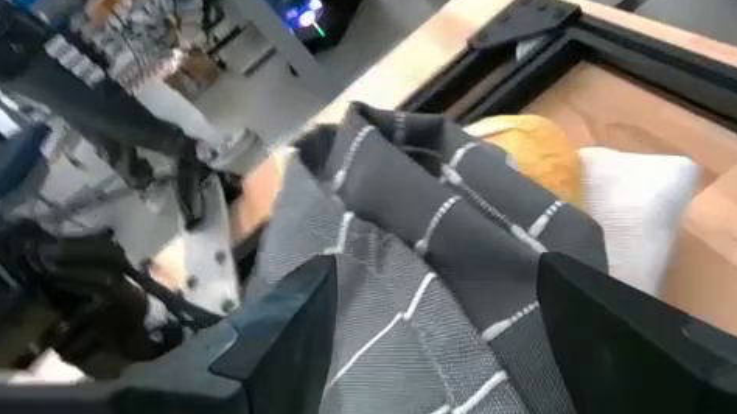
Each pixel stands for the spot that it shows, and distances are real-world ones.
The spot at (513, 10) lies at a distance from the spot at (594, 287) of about 0.33 m.
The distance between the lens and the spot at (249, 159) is 2.10 m.
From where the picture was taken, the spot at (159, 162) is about 2.23 m away.
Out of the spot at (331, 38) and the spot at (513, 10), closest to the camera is the spot at (513, 10).
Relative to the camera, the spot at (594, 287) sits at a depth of 0.08 m.
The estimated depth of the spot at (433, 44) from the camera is 0.44 m.
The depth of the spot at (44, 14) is 1.59 m.
